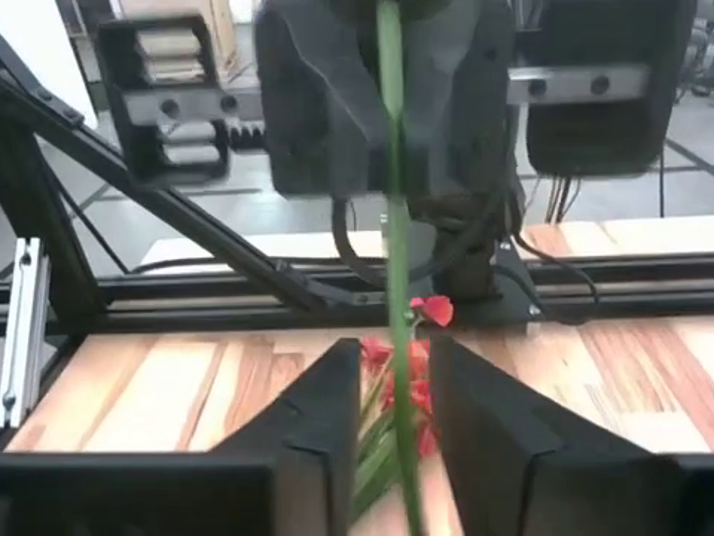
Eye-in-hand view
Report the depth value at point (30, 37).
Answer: Approximately 338.6 centimeters.
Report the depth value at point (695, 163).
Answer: Approximately 268.3 centimeters.
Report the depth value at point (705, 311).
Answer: Approximately 42.5 centimeters.
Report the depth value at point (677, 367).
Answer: Approximately 37.8 centimeters.
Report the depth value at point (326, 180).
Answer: Approximately 13.5 centimeters.
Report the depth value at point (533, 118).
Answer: Approximately 17.5 centimeters.
